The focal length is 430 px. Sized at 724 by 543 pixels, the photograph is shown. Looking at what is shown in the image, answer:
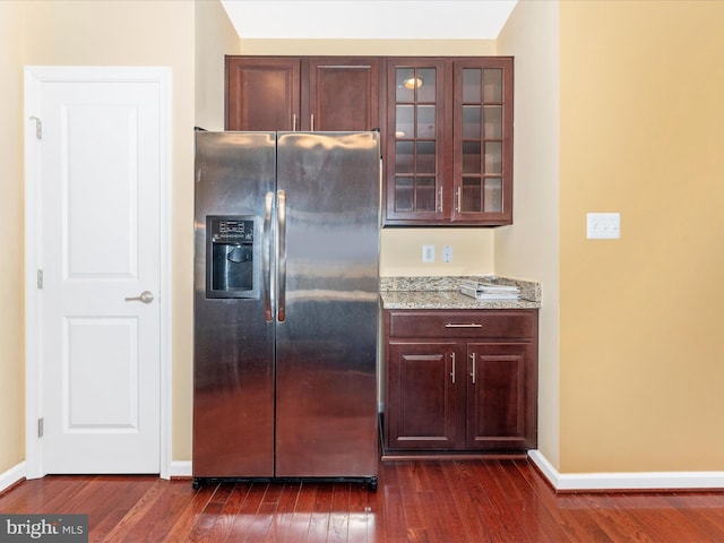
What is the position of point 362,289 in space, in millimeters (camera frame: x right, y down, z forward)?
(3, 85, 2086)

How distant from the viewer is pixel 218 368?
2.09m

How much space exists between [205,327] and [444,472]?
1.46m

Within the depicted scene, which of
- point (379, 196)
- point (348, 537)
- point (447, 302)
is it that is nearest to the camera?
point (348, 537)

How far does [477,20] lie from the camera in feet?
9.32

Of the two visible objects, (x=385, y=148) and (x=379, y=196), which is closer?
(x=379, y=196)

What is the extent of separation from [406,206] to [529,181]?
76 cm

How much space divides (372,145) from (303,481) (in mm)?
1692

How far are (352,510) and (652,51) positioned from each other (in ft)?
8.57

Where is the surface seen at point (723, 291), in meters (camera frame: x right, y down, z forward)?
(1.79, 0.10, 2.12)

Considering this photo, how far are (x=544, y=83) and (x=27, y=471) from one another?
335 cm

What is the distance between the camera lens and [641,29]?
2.09 m

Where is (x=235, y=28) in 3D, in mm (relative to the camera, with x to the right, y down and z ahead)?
(-864, -1662, 2934)

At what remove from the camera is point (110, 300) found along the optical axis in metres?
2.21

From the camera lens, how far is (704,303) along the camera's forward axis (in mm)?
2117

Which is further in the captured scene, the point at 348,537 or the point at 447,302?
the point at 447,302

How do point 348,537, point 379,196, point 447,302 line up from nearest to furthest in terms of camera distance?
point 348,537, point 379,196, point 447,302

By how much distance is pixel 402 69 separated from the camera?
2.79 m

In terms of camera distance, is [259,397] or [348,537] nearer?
[348,537]

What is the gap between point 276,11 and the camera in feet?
8.91

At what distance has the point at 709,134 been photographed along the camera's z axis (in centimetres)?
210

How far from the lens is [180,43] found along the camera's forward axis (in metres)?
2.19

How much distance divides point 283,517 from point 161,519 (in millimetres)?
532
